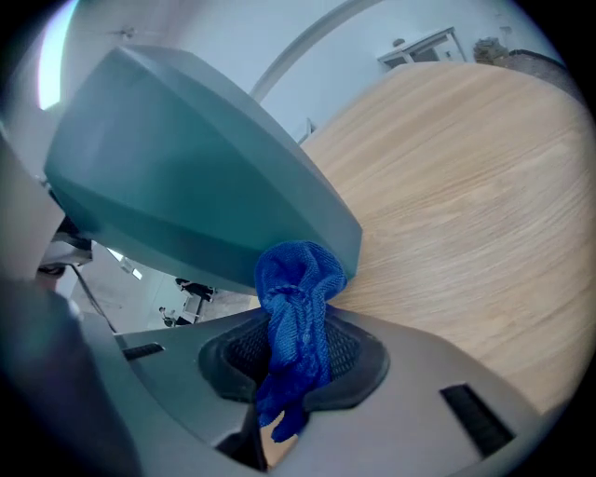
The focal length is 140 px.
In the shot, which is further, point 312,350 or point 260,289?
point 260,289

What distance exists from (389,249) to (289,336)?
137 mm

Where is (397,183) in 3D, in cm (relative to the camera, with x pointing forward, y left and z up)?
(16.2, -13.9, 7.3)

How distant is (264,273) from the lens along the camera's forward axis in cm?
9.9

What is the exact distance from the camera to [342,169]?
0.287m

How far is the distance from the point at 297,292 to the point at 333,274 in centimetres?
2.9

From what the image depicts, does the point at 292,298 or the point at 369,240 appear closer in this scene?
the point at 292,298

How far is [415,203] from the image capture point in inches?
5.24

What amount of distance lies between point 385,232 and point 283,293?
0.138 meters

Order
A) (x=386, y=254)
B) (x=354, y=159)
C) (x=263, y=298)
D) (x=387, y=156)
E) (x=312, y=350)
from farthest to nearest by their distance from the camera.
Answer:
(x=354, y=159) → (x=387, y=156) → (x=386, y=254) → (x=263, y=298) → (x=312, y=350)

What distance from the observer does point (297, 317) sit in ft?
0.253

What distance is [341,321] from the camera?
0.248ft

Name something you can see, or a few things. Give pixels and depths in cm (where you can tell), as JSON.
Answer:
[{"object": "bunched blue cloth", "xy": [298, 290], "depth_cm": 8.7}, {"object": "tabletop", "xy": [466, 206]}]

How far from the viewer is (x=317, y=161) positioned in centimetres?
43.3

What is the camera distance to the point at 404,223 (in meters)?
0.137

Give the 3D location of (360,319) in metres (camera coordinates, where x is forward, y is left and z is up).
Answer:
(0.076, -0.041, -0.052)

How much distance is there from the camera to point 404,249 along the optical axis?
0.418 feet

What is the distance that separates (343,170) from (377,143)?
0.091 metres
